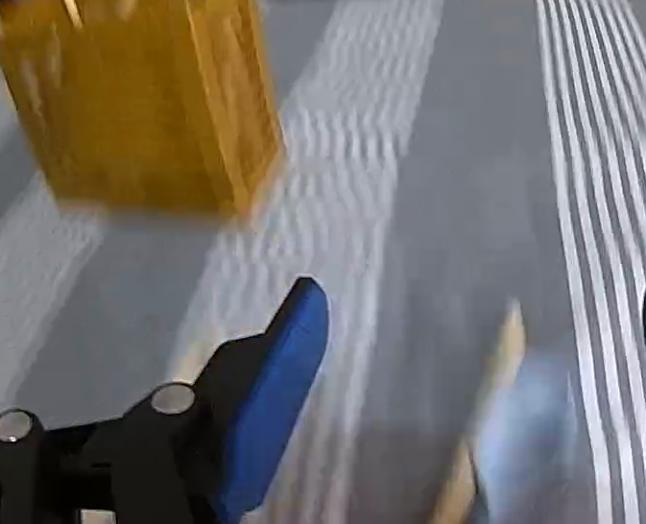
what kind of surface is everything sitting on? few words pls Grey and white striped cloth
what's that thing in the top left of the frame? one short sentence It's a yellowish-brown, wooden-looking box or block.
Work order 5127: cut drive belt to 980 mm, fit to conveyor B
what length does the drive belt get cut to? 980 mm
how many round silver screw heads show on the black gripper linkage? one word Two
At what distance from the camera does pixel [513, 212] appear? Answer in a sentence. From the lens, pixel [513, 212] is about 0.300 metres away.
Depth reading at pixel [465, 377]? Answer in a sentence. The camera is separated from pixel [465, 377] by 0.241 metres.
